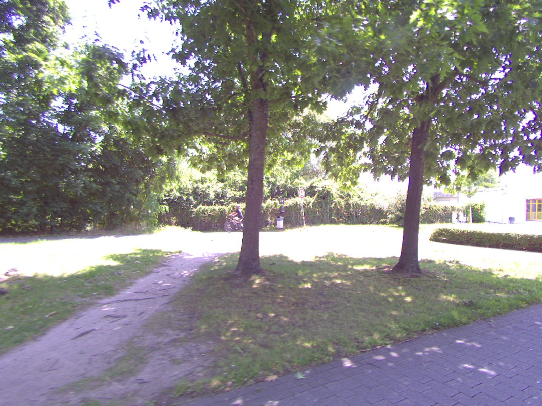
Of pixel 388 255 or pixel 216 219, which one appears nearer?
pixel 388 255

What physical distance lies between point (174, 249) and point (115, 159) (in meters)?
6.72

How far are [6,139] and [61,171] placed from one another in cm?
204

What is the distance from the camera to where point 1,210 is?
1284 centimetres

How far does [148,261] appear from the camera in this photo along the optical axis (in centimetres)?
831

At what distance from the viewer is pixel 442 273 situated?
7388mm

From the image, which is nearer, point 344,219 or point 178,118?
point 178,118

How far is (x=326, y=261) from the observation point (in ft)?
27.8

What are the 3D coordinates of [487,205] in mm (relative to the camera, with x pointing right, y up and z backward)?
(24285, -306, -37797)

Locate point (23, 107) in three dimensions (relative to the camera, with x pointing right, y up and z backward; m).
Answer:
(-9.15, 3.41, -12.21)

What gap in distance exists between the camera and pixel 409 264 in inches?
289

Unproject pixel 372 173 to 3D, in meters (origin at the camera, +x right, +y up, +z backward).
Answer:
(3.12, 0.87, -10.36)

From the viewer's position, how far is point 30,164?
41.0 ft

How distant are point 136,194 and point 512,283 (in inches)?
671

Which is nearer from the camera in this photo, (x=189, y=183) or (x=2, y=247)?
(x=2, y=247)

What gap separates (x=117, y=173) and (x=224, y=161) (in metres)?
7.57

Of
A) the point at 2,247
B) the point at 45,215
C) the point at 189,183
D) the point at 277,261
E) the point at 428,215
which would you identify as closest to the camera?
the point at 277,261

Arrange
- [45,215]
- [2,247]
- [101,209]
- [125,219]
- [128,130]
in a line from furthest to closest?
1. [125,219]
2. [101,209]
3. [45,215]
4. [2,247]
5. [128,130]

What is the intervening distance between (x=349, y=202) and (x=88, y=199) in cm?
1677

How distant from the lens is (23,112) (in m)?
12.3

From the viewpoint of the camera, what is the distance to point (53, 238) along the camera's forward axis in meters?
11.1

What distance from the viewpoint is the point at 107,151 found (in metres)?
14.7

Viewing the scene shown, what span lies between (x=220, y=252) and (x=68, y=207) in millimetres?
8369
